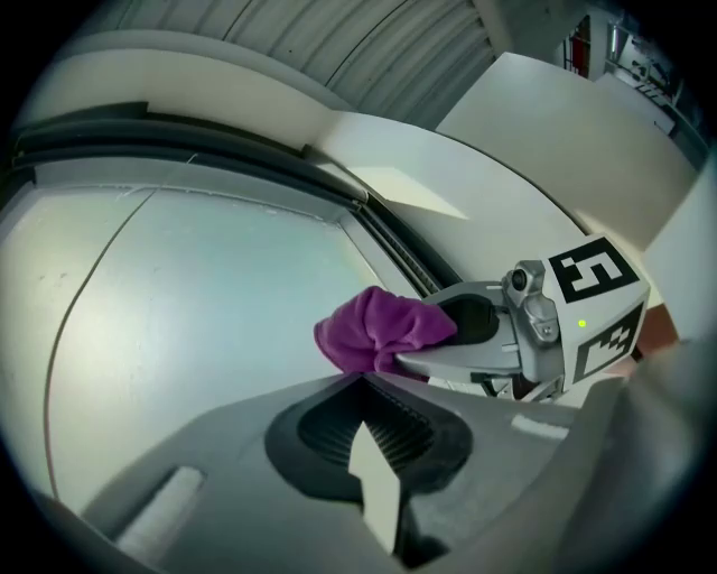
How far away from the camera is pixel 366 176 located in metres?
0.513

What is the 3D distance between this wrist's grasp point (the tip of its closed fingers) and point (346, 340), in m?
0.033

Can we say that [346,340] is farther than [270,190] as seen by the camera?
No

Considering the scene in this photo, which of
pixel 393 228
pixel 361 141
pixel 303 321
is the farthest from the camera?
pixel 361 141

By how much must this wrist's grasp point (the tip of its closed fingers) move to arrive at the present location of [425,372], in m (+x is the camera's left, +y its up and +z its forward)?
(-0.044, -0.014, 0.014)

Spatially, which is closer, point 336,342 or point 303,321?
point 336,342

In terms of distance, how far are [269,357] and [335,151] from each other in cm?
84.7

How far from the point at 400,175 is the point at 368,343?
0.484 meters

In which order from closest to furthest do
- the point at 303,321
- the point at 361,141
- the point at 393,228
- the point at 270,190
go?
the point at 303,321 → the point at 270,190 → the point at 393,228 → the point at 361,141

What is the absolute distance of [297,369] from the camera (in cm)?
15.7

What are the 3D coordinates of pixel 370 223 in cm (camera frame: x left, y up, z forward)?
(-2.3, 16.2, 40.1)

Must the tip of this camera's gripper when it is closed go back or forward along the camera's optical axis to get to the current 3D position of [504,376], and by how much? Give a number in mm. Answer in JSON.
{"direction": "back", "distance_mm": 21}

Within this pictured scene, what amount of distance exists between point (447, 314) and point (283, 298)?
18.9cm

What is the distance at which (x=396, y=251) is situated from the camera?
35.5 cm

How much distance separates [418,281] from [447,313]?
0.170 metres

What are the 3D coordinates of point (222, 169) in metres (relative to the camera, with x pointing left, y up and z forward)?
(0.229, 0.197, 0.197)

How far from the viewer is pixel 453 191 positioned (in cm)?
32.9

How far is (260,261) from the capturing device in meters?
0.216

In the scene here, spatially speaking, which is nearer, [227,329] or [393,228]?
[227,329]

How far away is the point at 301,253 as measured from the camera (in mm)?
282

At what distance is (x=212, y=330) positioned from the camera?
0.417 ft

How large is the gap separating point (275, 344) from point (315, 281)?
0.120m

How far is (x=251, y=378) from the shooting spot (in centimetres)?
12.5

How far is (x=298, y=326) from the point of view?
0.190m

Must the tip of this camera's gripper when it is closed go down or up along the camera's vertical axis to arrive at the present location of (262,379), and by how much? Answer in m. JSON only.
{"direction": "down", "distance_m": 0.029}

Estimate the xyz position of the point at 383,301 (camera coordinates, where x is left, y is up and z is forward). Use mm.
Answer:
(-19, -10, 137)

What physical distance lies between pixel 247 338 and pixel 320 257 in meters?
0.198
